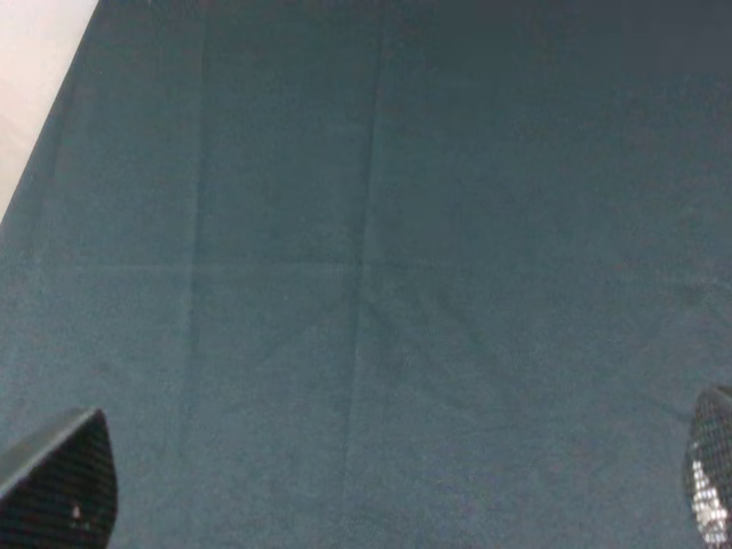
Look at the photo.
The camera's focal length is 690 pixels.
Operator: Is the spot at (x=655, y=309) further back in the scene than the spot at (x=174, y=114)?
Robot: no
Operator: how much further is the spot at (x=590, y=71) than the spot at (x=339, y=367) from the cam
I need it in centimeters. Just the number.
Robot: 11.7
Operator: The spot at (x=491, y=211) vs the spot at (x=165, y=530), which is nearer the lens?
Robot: spot at (x=165, y=530)
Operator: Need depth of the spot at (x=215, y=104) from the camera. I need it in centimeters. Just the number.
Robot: 47.9
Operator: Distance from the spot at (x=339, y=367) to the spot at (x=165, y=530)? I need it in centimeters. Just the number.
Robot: 11.4
